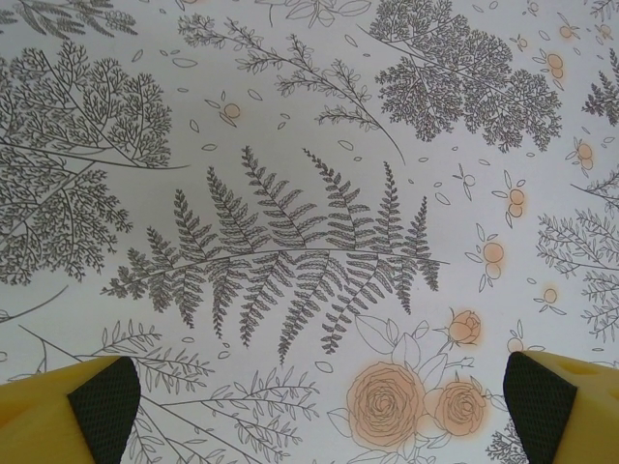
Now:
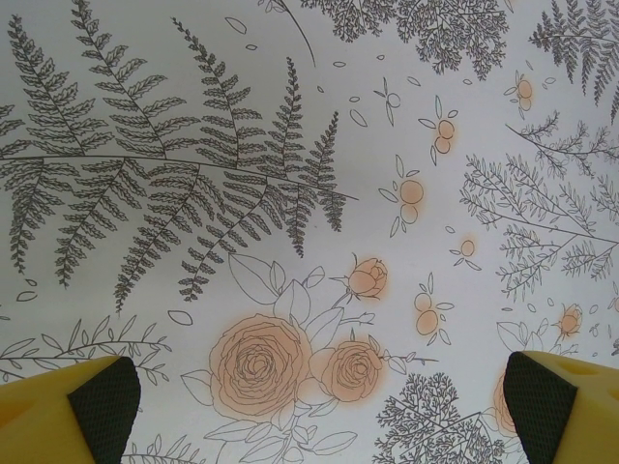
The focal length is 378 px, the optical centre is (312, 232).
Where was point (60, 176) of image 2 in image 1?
[240, 269]
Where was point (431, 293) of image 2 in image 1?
[522, 337]
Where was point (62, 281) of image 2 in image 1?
[244, 343]
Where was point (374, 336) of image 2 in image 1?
[476, 377]
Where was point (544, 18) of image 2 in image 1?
[593, 89]
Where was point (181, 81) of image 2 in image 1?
[312, 191]
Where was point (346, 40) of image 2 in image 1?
[426, 140]
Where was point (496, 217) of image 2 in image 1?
[574, 265]
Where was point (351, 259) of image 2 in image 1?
[449, 313]
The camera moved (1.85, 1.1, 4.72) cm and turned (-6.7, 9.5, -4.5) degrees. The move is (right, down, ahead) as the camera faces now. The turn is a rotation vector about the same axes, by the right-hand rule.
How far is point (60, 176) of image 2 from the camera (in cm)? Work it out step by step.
Match in image 1: (240, 269)
Lens distortion: small
With the camera's turn undone = (240, 269) rotated by (6.7, -9.5, 4.5) degrees = (172, 217)
Shift in x = 172 - 60 = 112 px
Pixels from centre = 172 - 312 = -140 px
Depth = (focal length × move right - pixels from centre × move ahead) / shift = (378 × 1.85 - (-140) × 4.72) / 112 = (699.3 - (-660.8)) / 112 = 1360.1 / 112 = 12.1 cm
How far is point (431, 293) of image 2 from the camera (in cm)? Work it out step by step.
Match in image 1: (522, 337)
Lens distortion: small
With the camera's turn undone = (522, 337) rotated by (6.7, -9.5, 4.5) degrees = (436, 297)
Shift in x = 436 - 431 = 5 px, too small to triangulate
Depth by eye ≈ 17.7 cm
